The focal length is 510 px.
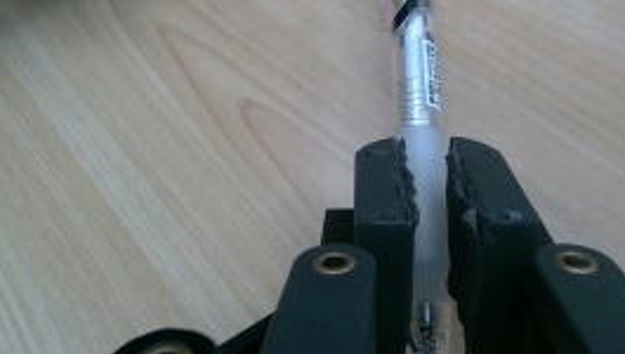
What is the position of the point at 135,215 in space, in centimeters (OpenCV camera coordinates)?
(-4.6, 1.0, 14.5)

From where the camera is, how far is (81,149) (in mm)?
161

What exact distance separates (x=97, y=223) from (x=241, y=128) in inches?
1.79

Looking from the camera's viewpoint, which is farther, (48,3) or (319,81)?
(48,3)

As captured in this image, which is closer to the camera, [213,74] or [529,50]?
[529,50]

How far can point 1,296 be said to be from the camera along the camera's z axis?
0.141 m

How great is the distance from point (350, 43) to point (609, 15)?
82 mm

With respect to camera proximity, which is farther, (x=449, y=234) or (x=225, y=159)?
(x=225, y=159)

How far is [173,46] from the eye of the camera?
0.176 metres

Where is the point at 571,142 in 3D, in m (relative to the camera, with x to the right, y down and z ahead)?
(0.069, -0.009, 0.128)

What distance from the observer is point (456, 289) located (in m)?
0.082

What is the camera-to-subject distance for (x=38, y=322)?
135 millimetres

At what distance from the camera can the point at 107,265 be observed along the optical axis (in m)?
0.139

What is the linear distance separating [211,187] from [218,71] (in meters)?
0.042

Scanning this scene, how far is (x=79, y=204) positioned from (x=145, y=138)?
0.082ft

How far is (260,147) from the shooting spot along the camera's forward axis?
14.8 centimetres

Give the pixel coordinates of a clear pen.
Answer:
(416, 81)

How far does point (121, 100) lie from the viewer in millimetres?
168
